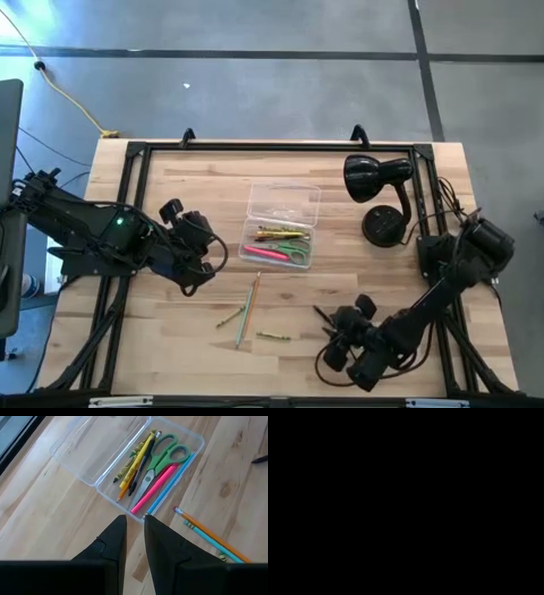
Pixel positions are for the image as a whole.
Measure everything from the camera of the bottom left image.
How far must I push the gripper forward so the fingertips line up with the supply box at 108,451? Roughly 34.0 centimetres ahead of the tips.
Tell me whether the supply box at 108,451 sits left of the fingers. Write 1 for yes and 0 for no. 1
